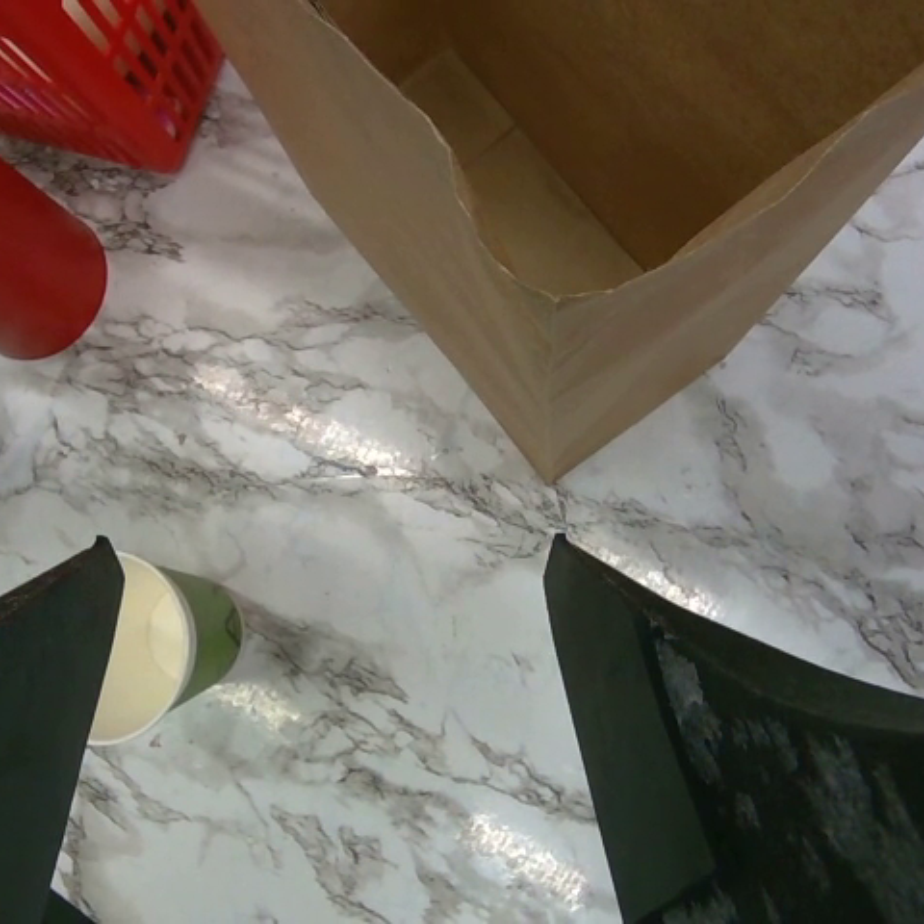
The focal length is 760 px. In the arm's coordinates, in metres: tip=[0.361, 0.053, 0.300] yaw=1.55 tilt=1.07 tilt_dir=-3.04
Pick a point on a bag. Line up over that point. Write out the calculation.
Bag: at (590, 183)
Spot straight below the gripper: (456, 592)
Offset right in the image ≈ 0.083 m
Offset up in the image ≈ 0.220 m
Image right, in the arm's axes = (cos(yaw), sin(yaw)) = (cos(1.55), sin(1.55)) = (0.021, 1.000)
Image up, in the arm's axes = (-sin(yaw), cos(yaw)) = (-1.000, 0.021)
Move = offset right · image right + offset up · image up = 0.083 · (0.021, 1.000) + 0.220 · (-1.000, 0.021) = (-0.218, 0.088) m
Goal = tip + move = (0.361, 0.053) + (-0.218, 0.088) = (0.143, 0.141) m
Length of the move = √((-0.218)² + 0.088²) = 0.235 m
Lined up to begin with (within 0.02 m)? 0.235 ≥ 0.02, so no
